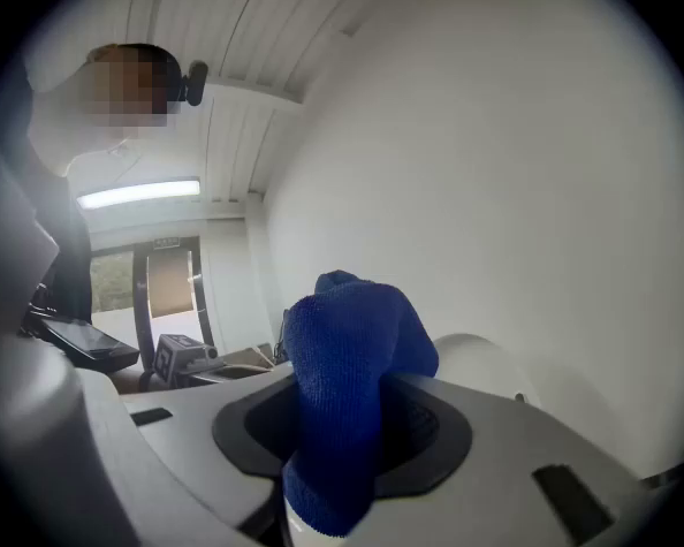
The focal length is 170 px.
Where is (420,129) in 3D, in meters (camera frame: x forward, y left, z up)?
(0.442, -0.257, 0.472)

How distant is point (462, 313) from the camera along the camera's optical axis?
0.405m

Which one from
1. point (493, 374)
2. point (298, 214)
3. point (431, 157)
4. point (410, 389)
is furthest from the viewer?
point (298, 214)

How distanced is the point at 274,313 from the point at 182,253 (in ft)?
4.931

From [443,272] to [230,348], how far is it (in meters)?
2.071

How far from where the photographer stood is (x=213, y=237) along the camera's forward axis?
6.048 feet

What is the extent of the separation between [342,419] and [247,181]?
2342mm

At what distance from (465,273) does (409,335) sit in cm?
40.5

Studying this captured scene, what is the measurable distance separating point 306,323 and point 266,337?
204.8 cm

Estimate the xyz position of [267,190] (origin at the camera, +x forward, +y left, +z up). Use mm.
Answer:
(1839, 872, 971)

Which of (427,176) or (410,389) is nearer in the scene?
(410,389)

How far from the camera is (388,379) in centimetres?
7.8

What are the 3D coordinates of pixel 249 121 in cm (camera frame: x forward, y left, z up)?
(112.7, 81.8, 133.2)

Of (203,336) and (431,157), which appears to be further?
(203,336)

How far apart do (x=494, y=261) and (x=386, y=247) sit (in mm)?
353

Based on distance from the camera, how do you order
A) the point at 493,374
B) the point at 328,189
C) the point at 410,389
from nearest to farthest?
1. the point at 410,389
2. the point at 493,374
3. the point at 328,189

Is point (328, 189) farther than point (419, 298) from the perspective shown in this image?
Yes

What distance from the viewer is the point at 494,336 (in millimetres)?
330

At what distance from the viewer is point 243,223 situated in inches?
80.95

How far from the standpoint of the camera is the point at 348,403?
69 mm

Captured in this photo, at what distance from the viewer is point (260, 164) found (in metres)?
1.618

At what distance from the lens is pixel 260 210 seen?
1.952m

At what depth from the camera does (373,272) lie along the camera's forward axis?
676mm
